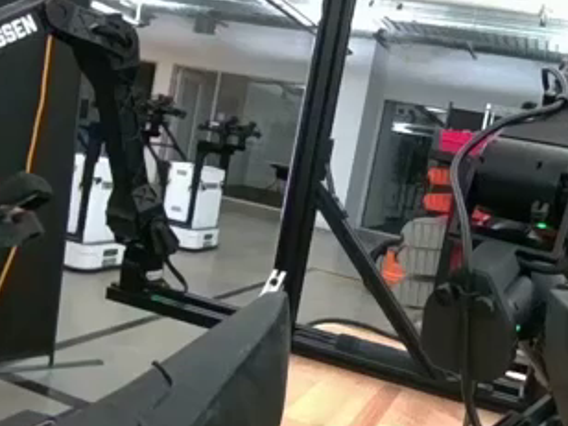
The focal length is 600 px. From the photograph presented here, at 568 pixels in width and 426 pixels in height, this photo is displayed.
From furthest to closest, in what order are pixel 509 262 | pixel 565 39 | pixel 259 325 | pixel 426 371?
pixel 565 39 > pixel 426 371 > pixel 509 262 > pixel 259 325

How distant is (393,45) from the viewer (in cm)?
497.4

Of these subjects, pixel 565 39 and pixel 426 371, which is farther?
pixel 565 39

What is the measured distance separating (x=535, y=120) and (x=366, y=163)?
179.59 inches

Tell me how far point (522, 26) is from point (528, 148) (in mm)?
4703

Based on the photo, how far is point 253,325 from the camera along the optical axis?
9.0 centimetres

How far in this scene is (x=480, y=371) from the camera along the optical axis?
13.93 inches

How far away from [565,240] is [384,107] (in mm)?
4733

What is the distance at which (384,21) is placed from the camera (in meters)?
4.882

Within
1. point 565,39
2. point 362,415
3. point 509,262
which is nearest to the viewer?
point 509,262

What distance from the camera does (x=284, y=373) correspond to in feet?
0.327

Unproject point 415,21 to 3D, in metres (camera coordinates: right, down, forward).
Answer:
(1.090, -1.577, 4.796)

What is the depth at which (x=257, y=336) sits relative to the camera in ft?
0.280

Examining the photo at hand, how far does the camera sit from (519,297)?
363 mm

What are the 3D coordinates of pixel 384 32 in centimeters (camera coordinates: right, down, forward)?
(86.0, -153.1, 497.6)

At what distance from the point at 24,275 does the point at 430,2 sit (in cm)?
358.2

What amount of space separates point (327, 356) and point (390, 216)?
4221 mm

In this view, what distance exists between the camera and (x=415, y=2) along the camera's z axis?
15.333 feet

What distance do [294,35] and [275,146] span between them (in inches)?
36.50

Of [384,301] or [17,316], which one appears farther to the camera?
[17,316]

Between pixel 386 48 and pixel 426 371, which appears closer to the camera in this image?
pixel 426 371

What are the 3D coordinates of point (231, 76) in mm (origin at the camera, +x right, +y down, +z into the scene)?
(-417, -1131, 5029)

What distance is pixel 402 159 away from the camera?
491.3 cm
